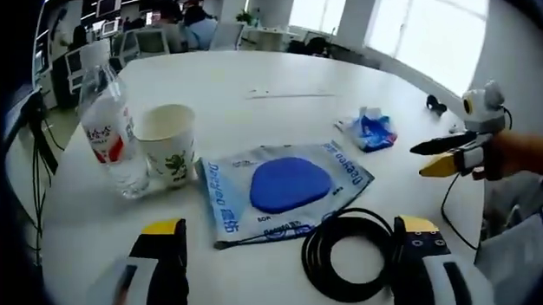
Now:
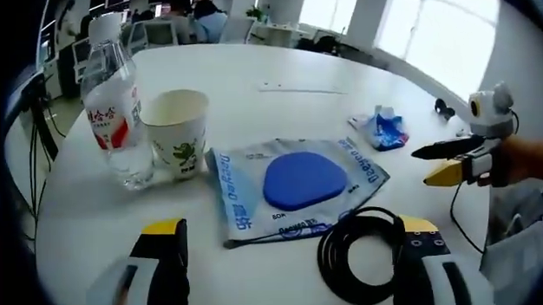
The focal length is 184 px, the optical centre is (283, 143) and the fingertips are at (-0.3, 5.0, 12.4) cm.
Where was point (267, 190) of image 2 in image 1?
[254, 194]
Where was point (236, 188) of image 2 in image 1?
[224, 194]
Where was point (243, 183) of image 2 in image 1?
[230, 189]
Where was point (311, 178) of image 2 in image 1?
[296, 182]
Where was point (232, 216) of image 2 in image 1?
[220, 220]
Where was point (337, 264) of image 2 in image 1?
[321, 264]
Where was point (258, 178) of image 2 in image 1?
[245, 183]
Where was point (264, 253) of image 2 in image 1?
[251, 254]
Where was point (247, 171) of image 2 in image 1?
[234, 178]
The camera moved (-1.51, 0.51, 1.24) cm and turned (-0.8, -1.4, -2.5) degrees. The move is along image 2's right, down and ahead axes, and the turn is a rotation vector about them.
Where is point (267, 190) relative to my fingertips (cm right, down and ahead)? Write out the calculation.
Same point in image 1: (254, 194)
Lens distortion: too large to triangulate
Depth ~ 19.0 cm
Right of the camera = (x - centre x) * depth / focal length = (267 - 283) * 19.0 / 184 = -1.7 cm
Down from the camera = (y - centre y) * depth / focal length = (190 - 143) * 19.0 / 184 = 4.9 cm
Offset = (right, down, depth) - fingertips = (-1.7, 4.9, 19.0) - (-0.3, 5.0, 12.4) = (-1.4, -0.1, 6.6) cm
If I closed now, would that point be between the fingertips? no
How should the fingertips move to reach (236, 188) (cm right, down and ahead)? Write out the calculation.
Same point in image 1: (224, 194)
Lens distortion: small
Corrected for the turn = (224, 194) rotated by (0.8, 1.4, 2.5) degrees = (227, 188)
Parallax in x = 227 - 236 = -9 px, too small to triangulate
Depth ~ 18.3 cm
Right of the camera ~ -4.9 cm
Down from the camera ~ 4.7 cm
Offset = (right, down, depth) - fingertips = (-4.9, 4.7, 18.3) - (-0.3, 5.0, 12.4) = (-4.6, -0.3, 5.9) cm
If I closed now, would that point be between the fingertips? no
